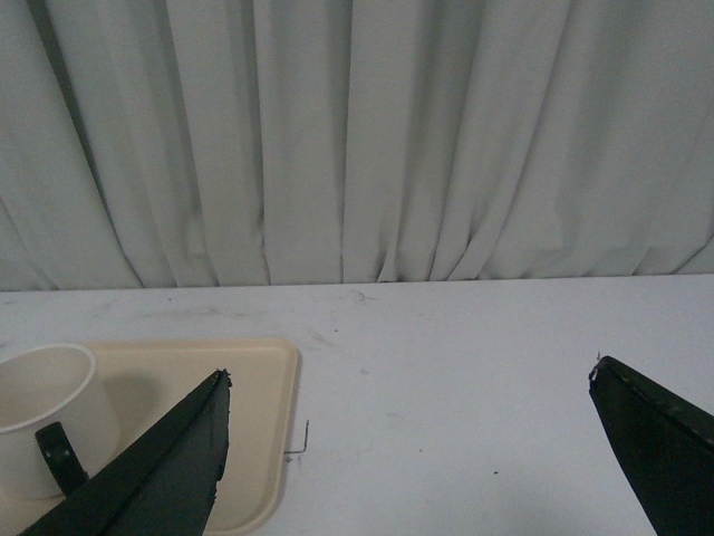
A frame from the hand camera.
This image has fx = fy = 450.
Seen from the wrist camera, the mug is offset from the fingertips by 22.2 cm to the left.
The along-axis distance from the fingertips to the mug works out to 14.1 cm.
